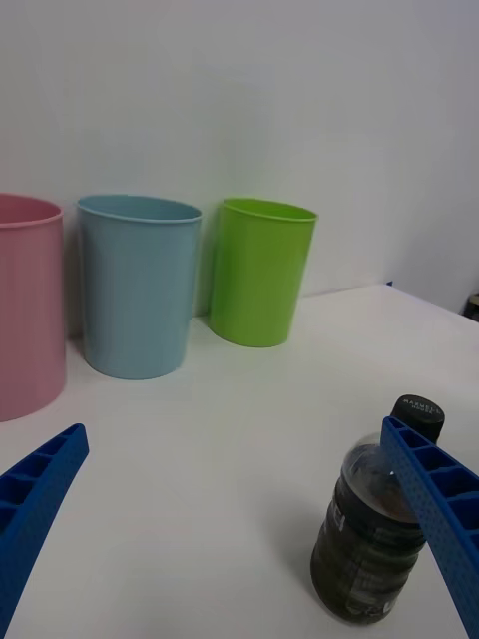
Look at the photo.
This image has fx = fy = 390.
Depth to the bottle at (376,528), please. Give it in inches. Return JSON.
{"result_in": 10}

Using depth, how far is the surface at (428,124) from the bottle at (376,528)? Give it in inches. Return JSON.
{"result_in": 37}

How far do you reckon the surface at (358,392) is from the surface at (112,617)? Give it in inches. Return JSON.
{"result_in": 17}

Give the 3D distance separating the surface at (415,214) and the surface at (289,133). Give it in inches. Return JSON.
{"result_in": 21}

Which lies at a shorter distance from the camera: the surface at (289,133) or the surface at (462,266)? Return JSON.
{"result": "surface at (289,133)"}

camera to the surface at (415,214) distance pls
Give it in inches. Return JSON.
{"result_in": 41}

